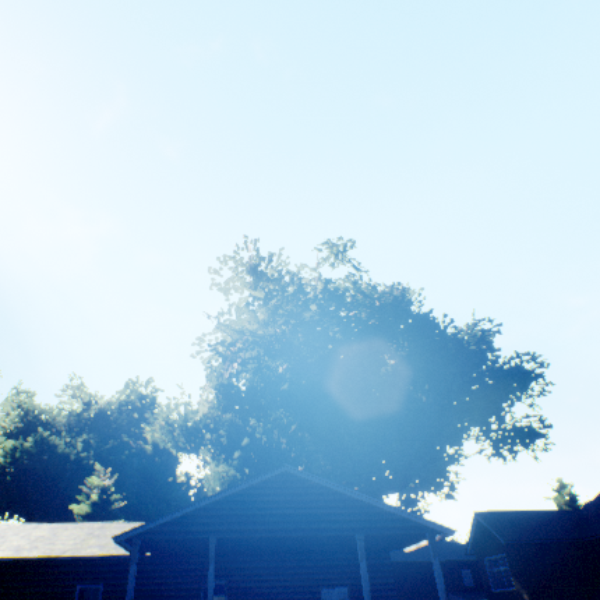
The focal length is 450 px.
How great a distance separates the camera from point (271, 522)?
14874mm

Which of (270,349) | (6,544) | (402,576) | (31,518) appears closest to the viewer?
(6,544)

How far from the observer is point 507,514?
32544 mm

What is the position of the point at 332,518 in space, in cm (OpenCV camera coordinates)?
(110, 765, 1527)

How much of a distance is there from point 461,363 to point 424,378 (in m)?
3.07

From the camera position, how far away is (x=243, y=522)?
1473 centimetres

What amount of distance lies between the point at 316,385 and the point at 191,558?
17468 millimetres

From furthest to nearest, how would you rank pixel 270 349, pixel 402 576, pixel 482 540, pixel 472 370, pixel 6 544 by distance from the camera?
1. pixel 402 576
2. pixel 472 370
3. pixel 482 540
4. pixel 270 349
5. pixel 6 544

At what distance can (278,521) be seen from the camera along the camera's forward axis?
14.9 meters

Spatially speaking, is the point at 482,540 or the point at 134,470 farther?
the point at 134,470

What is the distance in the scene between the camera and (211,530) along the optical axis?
47.3 feet

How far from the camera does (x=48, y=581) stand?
54.9 feet

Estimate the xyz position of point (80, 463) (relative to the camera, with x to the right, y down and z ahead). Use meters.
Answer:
(-28.26, 21.24, 54.22)

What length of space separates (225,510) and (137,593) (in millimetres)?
6477

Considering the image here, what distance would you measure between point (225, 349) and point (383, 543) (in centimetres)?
1757

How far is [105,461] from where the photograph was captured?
5765 centimetres

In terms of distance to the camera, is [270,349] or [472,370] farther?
[472,370]

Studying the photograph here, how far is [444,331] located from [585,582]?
18286 millimetres

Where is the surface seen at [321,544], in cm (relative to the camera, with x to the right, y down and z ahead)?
(80, 949, 1683)

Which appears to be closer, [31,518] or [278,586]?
[278,586]

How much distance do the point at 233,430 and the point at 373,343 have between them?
11.4 meters

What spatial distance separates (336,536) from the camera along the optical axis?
15.3 m

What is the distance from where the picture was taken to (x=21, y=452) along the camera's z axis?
5041 centimetres
